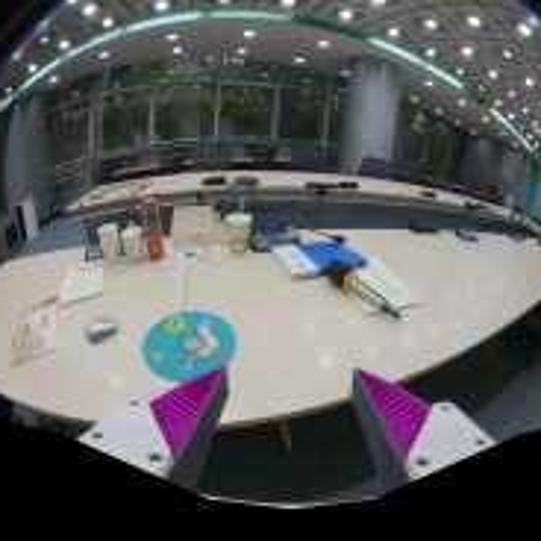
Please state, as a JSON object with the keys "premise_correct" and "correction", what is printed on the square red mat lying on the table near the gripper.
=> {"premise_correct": false, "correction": "The mat near the gripper is round and teal rather than square and red, and it bears a cartoon-like design."}
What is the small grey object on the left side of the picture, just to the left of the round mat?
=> A computer mouse
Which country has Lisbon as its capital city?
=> Lisbon is the capital city of Portugal.
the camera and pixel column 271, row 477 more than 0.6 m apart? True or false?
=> True.
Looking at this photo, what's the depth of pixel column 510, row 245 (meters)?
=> 1.440 m.
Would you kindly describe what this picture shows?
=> The picture shows a wide-angle view of a conference room in which a two-jawed gripper faces a pale curved table holding a microphone, a round mat, papers, cups and other items.
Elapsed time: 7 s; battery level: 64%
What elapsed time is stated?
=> 7 s
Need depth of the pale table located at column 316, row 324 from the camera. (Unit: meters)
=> 0.625 m.
